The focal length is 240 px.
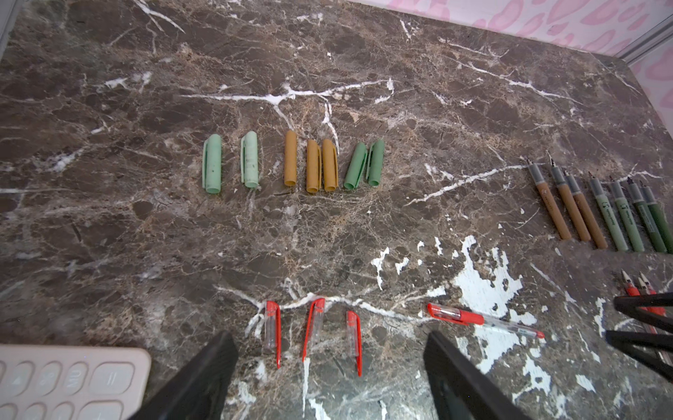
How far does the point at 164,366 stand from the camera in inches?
7.26

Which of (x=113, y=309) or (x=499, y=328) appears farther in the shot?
(x=499, y=328)

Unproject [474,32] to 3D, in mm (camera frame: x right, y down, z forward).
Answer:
(277, -316, 447)

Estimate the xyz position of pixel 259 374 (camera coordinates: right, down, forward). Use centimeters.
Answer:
(-5.8, 13.0, 19.8)

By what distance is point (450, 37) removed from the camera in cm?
42.1

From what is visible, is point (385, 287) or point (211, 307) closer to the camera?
point (211, 307)

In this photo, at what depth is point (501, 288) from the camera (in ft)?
0.932

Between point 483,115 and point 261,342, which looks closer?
point 261,342

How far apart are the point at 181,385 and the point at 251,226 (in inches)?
6.90

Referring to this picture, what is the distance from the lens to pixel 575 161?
400mm

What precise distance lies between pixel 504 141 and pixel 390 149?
0.680 feet

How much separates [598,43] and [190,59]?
874 millimetres

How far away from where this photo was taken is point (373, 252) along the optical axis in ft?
0.846

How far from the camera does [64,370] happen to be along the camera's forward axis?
0.157 metres

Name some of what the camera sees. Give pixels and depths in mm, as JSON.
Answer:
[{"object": "pink calculator", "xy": [72, 378], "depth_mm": 157}, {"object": "worktop", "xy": [363, 233], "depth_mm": 262}]

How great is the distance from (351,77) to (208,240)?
272 millimetres

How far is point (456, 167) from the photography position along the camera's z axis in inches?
12.86

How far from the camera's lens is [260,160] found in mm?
259
